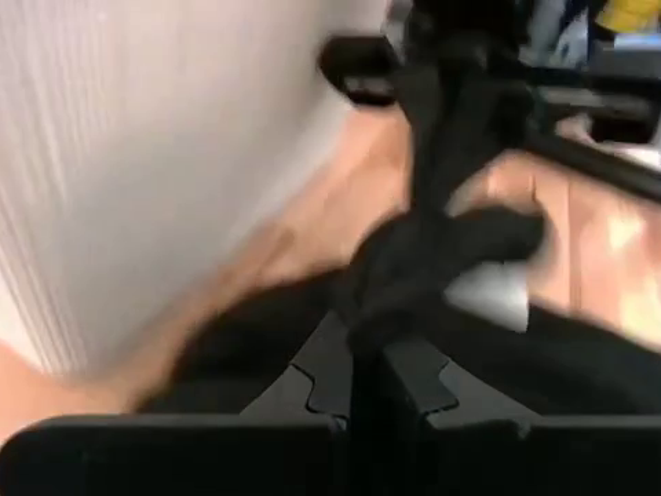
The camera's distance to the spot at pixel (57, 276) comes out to 18 centimetres.
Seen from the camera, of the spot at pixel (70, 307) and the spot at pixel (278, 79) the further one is the spot at pixel (278, 79).
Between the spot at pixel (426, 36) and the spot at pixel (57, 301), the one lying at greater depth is the spot at pixel (426, 36).
